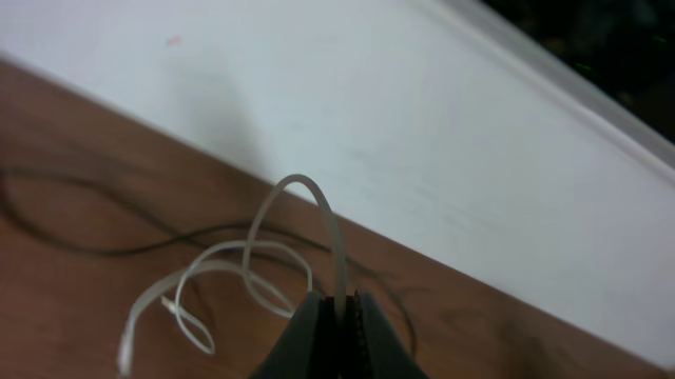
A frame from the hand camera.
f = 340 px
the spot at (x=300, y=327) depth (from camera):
71 millimetres
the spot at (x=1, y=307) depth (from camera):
339 millimetres
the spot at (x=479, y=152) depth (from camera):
464 millimetres
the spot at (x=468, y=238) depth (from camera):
603 millimetres
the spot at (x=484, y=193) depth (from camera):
518 millimetres
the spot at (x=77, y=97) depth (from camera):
496 millimetres
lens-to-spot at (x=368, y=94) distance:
429 millimetres
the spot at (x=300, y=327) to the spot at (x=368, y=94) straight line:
390 millimetres
